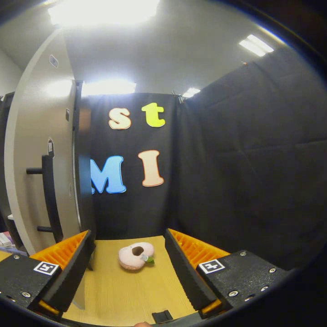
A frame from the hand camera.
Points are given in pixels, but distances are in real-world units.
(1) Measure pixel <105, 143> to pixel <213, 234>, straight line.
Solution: 93.5 cm.
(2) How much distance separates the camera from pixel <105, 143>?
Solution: 92.9 cm.
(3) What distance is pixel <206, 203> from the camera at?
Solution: 79.5 cm.
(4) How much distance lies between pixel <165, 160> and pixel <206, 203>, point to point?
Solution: 43.3 cm.
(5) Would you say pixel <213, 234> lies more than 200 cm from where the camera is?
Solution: No.
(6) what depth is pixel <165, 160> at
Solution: 101.9 cm.
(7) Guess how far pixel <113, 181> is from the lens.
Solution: 89.0 cm.
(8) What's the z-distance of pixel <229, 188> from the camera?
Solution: 69.1 cm.
